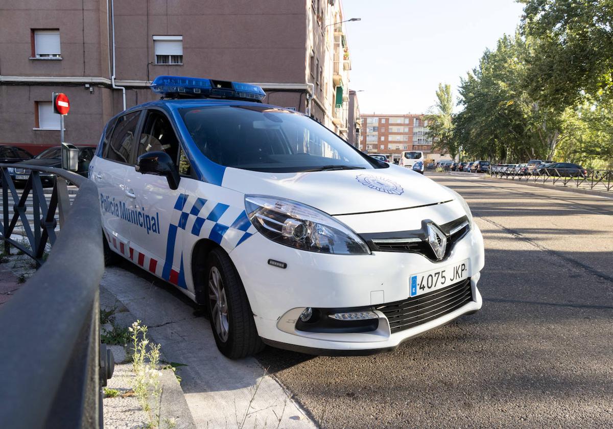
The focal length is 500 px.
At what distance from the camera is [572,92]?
20.8 meters

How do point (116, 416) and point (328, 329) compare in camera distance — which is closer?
point (116, 416)

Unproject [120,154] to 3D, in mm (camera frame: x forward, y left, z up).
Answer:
(4598, 1726, 556)

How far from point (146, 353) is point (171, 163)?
4.16ft

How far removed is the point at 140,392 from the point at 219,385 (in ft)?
1.85

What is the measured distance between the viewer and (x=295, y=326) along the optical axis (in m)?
2.62

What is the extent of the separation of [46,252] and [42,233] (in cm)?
21

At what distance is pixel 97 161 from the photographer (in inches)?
201

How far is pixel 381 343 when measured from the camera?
2605 mm

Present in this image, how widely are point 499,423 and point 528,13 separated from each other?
22943 millimetres

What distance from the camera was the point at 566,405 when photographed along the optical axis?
8.11ft

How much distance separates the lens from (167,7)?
66.1 ft

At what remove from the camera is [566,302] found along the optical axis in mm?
4090

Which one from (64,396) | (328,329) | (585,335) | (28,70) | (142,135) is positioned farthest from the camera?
(28,70)

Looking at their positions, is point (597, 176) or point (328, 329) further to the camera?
point (597, 176)

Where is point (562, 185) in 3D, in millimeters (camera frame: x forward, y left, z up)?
(26109, -13483, 1519)

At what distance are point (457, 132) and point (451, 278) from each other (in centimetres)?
5489

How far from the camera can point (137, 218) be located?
4.02 meters

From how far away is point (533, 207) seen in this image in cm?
1267

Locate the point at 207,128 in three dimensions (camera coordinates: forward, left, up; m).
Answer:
(3.70, 0.74, 0.64)

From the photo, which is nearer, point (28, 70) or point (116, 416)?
point (116, 416)

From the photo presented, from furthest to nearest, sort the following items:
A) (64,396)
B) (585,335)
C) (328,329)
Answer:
(585,335) > (328,329) > (64,396)

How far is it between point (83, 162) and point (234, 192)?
13760mm
